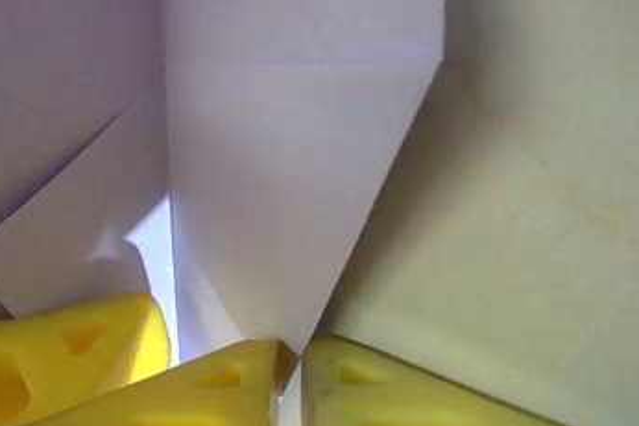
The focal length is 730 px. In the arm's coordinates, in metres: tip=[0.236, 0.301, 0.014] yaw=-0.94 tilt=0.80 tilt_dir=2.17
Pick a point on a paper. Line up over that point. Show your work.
Paper: at (285, 43)
Where the gripper would land: (291, 375)
Offset right in the picture ≈ -0.003 m
Offset up in the picture ≈ 0.045 m
Picture right, in the arm's axes = (cos(yaw), sin(yaw)) = (cos(-0.94), sin(-0.94)) = (0.590, -0.808)
Picture up, in the arm's axes = (-sin(yaw), cos(yaw)) = (0.808, 0.590)
Move = offset right × picture right + offset up × picture up = -0.003 × (0.590, -0.808) + 0.045 × (0.808, 0.590) = (0.035, 0.029) m
Goal = tip + move = (0.236, 0.301) + (0.035, 0.029) = (0.271, 0.330) m
Distance to move = √(0.035² + 0.029²) = 0.045 m
Lined up before the move (within 0.02 m)? 0.045 ≥ 0.02, so no
